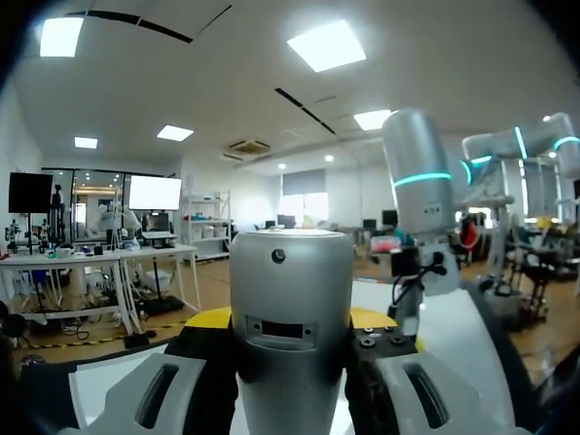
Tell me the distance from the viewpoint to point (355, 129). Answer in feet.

11.3

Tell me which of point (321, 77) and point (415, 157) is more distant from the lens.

point (321, 77)

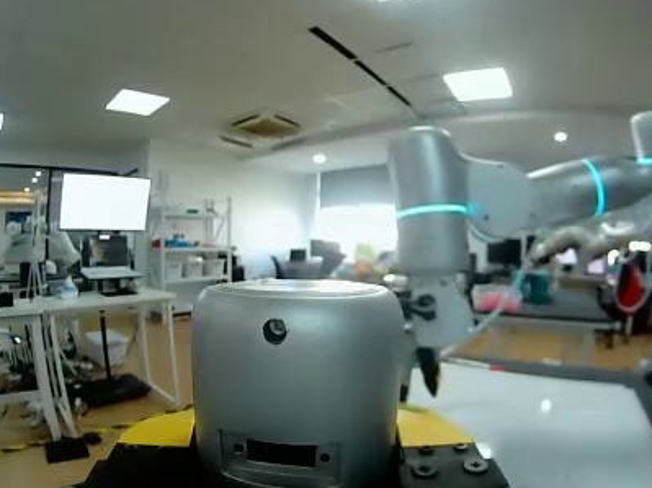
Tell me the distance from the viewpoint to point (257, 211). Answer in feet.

19.1

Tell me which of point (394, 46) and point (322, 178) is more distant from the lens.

point (322, 178)

